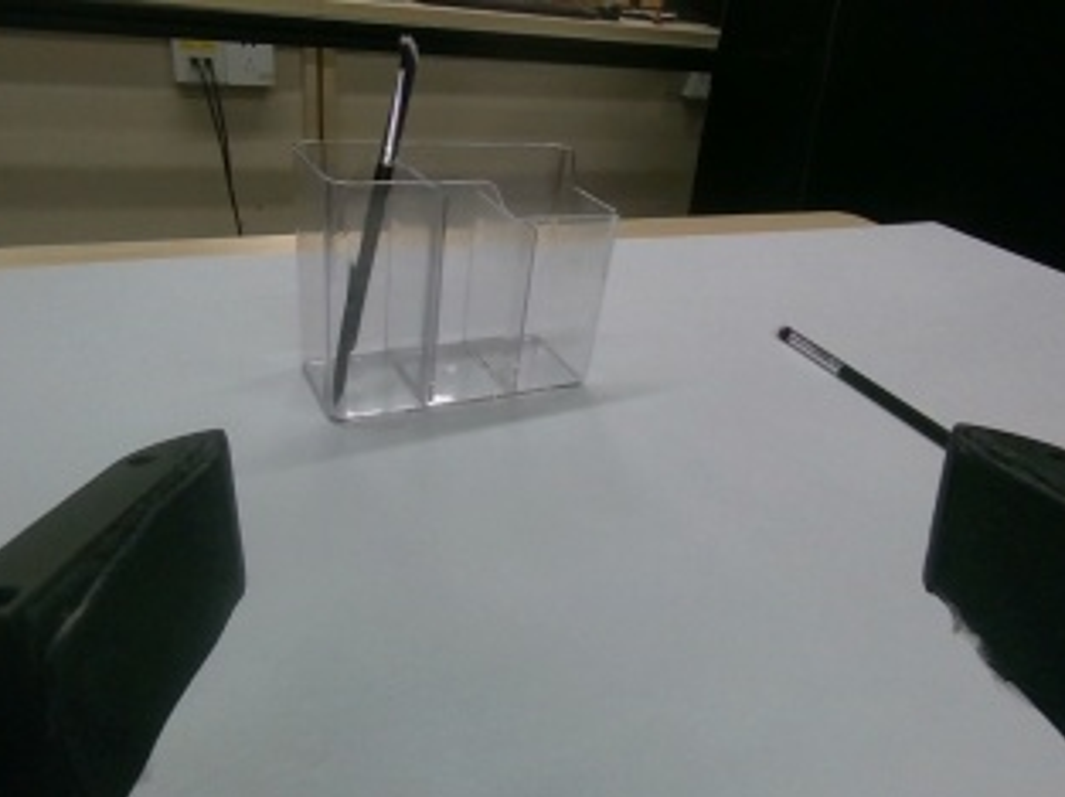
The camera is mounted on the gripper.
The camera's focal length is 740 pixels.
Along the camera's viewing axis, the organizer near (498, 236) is 12 in out.
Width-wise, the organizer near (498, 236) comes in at 5 in.
